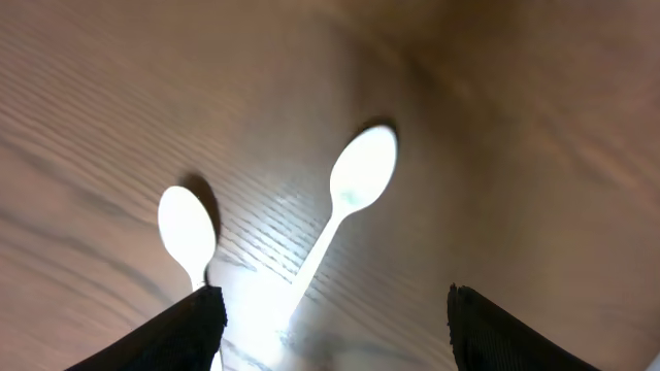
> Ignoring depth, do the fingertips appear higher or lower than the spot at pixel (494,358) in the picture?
higher
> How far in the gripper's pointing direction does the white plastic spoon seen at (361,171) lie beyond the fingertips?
13 cm
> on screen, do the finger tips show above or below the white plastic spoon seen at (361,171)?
below
